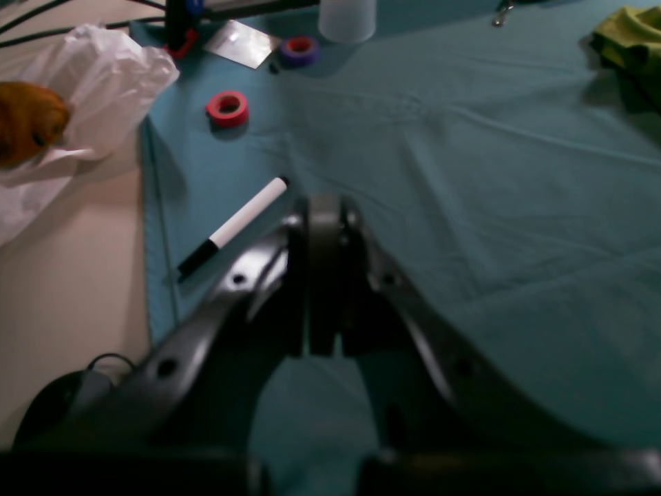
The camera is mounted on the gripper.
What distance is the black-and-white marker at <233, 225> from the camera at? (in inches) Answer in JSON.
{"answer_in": 14.5}
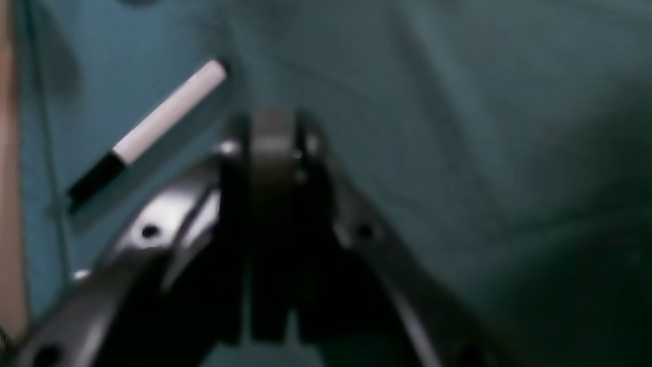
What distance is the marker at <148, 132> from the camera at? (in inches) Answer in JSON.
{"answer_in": 13.9}
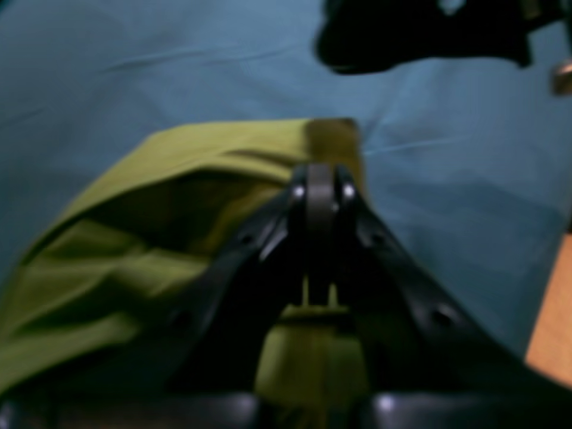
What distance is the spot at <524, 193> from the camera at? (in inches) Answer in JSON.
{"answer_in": 9.0}
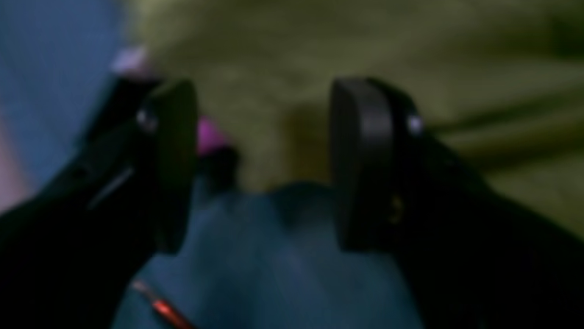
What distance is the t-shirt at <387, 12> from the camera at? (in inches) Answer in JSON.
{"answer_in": 6.3}
